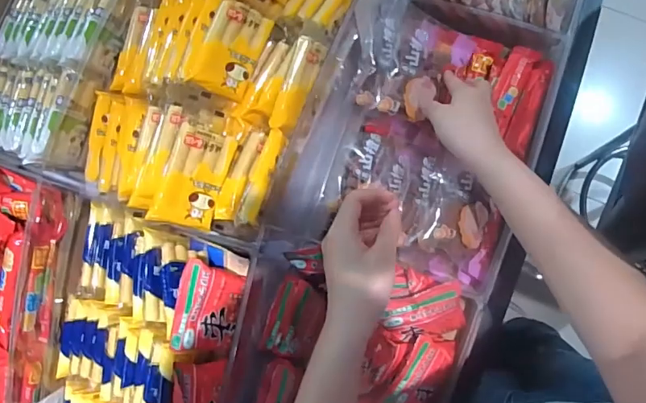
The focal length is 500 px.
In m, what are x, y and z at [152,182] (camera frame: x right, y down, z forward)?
(-0.146, -0.020, 0.409)

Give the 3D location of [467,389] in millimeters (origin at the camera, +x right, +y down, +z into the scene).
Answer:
(180, 238, 580)

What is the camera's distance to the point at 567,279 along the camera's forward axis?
1.096 feet

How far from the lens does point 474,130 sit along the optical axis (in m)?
0.420

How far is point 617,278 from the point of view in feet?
0.984

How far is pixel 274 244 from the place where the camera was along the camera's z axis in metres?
0.569

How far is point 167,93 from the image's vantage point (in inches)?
16.61

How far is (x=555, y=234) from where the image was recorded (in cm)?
34.6

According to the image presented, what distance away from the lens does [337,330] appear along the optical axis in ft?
1.251

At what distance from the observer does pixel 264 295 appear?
1.635 ft

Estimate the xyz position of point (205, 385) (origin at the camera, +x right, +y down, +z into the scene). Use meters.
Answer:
(-0.114, 0.163, 0.428)

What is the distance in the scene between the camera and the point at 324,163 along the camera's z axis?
21.96 inches

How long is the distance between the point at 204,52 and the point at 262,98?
0.069m
